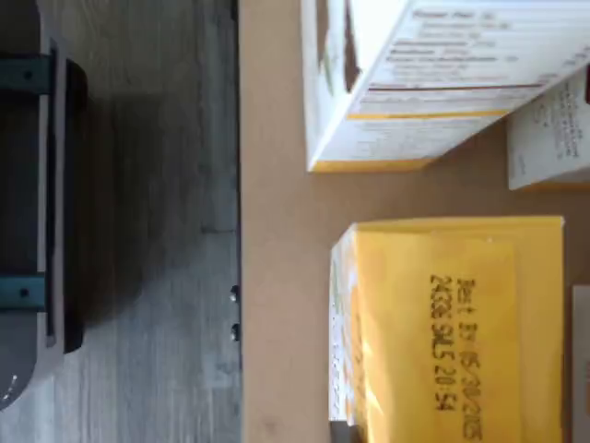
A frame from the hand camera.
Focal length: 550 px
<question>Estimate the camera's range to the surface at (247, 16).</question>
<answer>around 255 mm</answer>
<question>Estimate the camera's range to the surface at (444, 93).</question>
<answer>around 141 mm</answer>
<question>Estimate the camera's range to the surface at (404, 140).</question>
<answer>around 193 mm</answer>
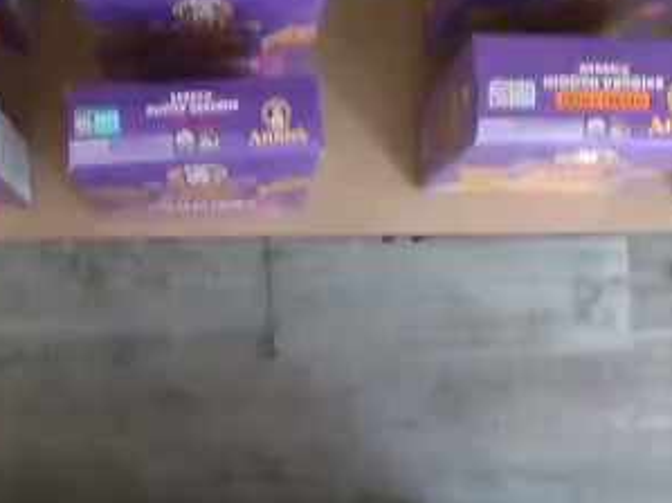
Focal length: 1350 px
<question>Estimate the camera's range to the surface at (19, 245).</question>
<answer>around 991 mm</answer>
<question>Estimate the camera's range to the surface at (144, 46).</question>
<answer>around 844 mm</answer>
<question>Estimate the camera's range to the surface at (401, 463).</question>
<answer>around 994 mm</answer>
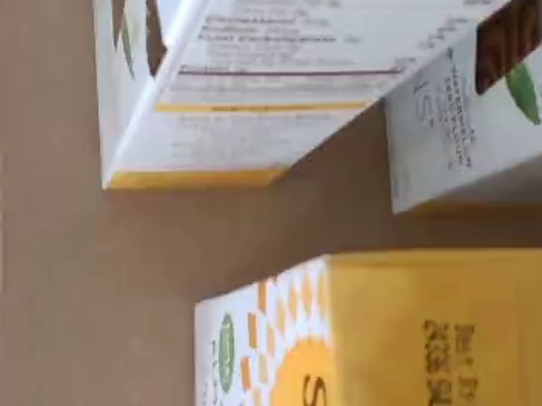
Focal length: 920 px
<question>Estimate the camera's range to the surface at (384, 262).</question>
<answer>around 155 mm</answer>
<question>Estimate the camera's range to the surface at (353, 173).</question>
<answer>around 302 mm</answer>
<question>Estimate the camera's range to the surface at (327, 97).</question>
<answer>around 194 mm</answer>
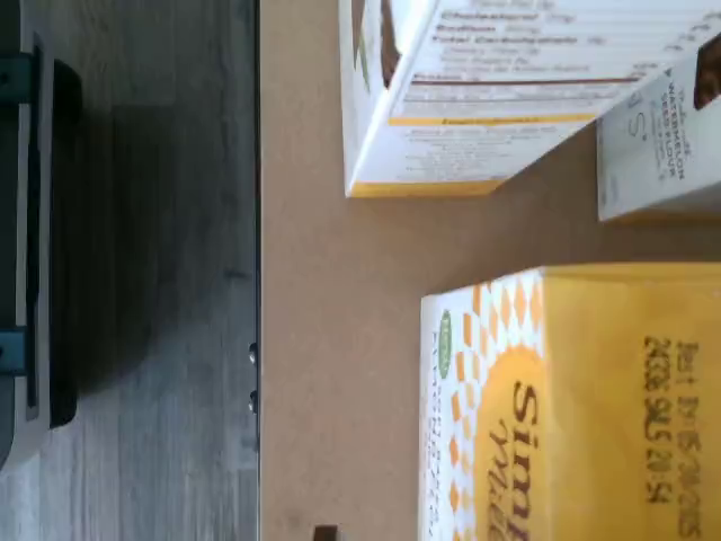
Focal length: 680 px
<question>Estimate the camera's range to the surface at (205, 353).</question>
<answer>around 940 mm</answer>
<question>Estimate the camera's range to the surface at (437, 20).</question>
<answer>around 101 mm</answer>
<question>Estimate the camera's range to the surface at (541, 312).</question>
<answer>around 110 mm</answer>
